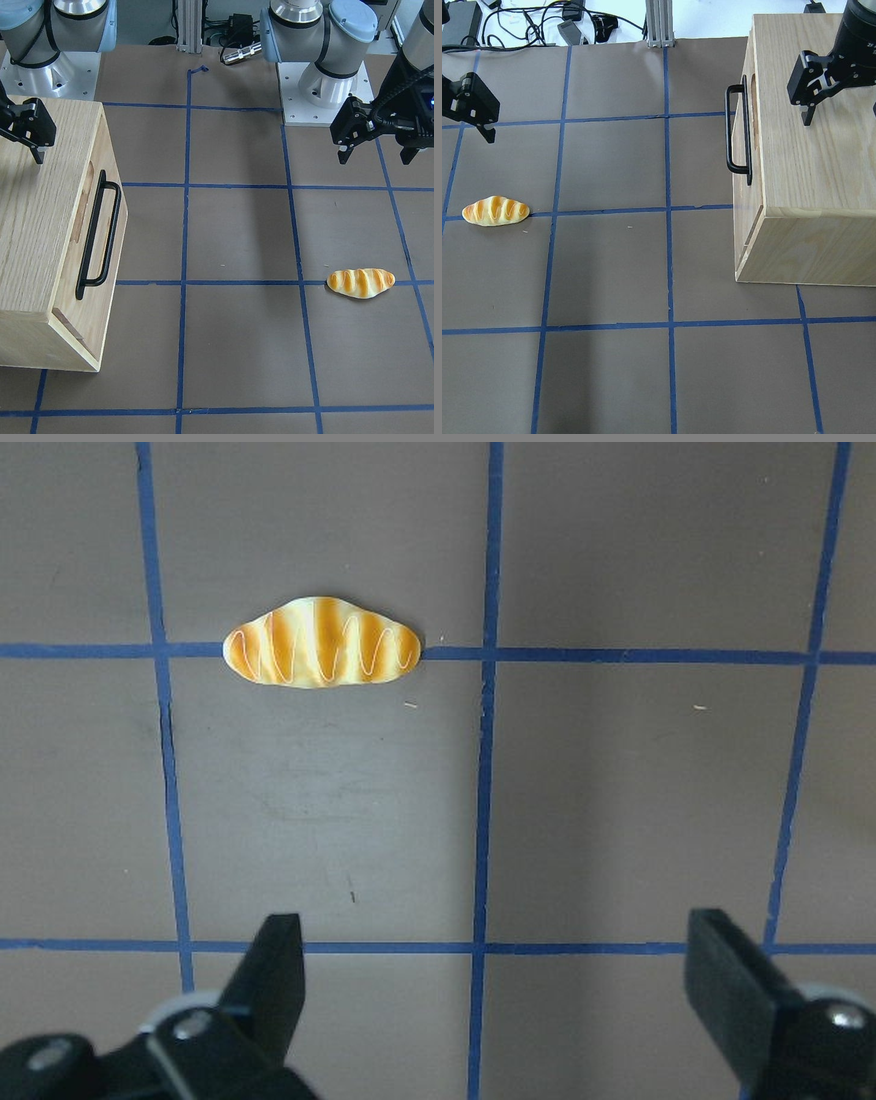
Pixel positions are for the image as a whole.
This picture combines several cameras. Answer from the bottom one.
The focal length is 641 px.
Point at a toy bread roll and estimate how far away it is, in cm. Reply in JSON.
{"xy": [322, 643], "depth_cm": 43.1}
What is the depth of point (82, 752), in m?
0.482
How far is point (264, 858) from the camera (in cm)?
50.5
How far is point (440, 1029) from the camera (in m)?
0.544
